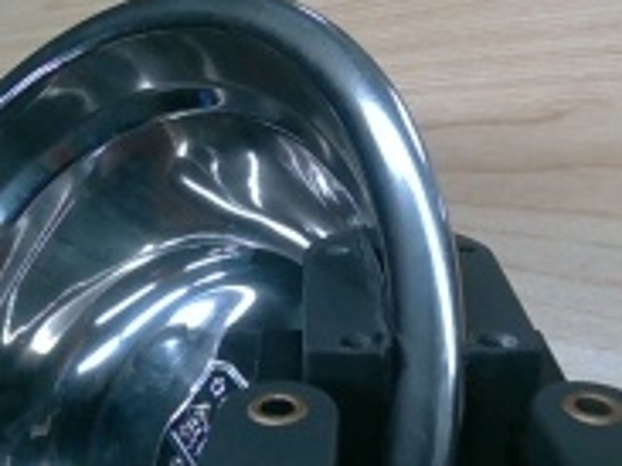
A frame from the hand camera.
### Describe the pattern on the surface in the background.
It has a light wood grain pattern.

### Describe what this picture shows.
A close-up of a shiny, curved metal object with a rounded rim between dark gripper parts, above a light wood-grain surface.

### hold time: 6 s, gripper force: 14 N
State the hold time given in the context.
The hold time is 6 s.

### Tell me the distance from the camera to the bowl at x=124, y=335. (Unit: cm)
18.0

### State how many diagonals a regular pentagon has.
A regular pentagon has five diagonals.

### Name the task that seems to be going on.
Gripping a shiny metal object by its rim

